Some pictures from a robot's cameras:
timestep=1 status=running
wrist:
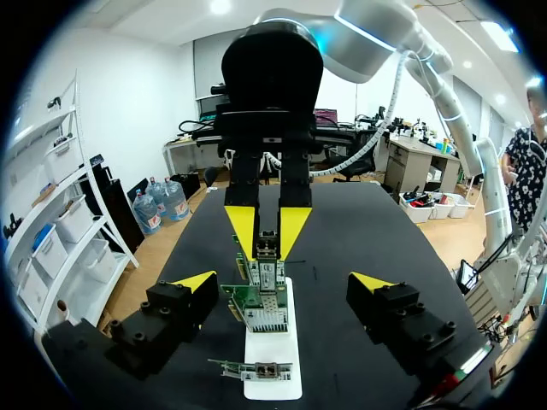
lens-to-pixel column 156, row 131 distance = 1.9 metres
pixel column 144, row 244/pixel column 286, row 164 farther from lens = pixel column 144, row 244
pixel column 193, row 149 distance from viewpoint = 2.9 metres
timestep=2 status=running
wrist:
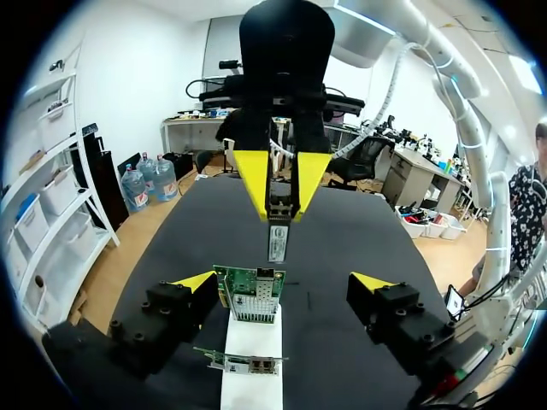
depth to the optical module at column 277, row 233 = 0.1 metres
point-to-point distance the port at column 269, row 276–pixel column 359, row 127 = 2.8 metres
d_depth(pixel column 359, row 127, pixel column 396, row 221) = 1.8 metres
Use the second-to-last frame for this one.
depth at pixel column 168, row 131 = 2.2 metres
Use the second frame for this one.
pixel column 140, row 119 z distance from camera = 1.5 metres
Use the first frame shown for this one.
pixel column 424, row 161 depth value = 1.5 metres
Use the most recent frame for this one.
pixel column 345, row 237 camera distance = 0.4 metres
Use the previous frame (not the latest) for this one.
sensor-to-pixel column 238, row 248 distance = 0.4 metres
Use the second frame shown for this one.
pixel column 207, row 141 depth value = 2.8 metres
